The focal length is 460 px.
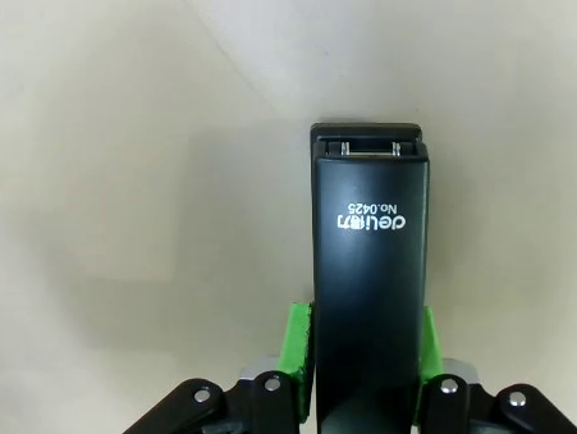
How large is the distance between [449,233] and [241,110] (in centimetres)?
8.6

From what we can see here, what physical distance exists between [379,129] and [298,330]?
6.8 cm

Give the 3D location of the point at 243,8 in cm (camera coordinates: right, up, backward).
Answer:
(-1.5, 6.6, -13.7)

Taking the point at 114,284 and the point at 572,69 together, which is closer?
the point at 572,69

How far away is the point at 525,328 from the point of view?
17.6cm

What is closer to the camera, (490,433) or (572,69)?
(490,433)

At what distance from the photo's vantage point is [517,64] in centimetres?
13.4

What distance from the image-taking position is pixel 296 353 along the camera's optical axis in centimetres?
13.5

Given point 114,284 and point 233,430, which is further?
point 114,284

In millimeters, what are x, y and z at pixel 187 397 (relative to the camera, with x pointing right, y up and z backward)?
(-27, -47, -112)

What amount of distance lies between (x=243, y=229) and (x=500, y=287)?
0.103 meters

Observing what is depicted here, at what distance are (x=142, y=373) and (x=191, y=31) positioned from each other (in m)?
0.155

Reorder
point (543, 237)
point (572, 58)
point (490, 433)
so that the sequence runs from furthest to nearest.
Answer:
point (543, 237)
point (572, 58)
point (490, 433)

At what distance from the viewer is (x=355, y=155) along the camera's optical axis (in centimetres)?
11.6

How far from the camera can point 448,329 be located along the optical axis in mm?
179

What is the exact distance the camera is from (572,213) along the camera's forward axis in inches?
6.03

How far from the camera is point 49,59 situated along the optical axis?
0.493 feet

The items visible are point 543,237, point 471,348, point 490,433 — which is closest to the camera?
point 490,433

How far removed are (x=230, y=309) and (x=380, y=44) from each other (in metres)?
0.116

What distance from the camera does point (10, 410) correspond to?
9.60 inches

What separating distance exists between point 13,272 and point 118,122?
9.9 cm

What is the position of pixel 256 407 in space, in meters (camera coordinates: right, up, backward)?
(-0.009, -0.048, -0.110)

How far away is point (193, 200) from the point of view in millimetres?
167
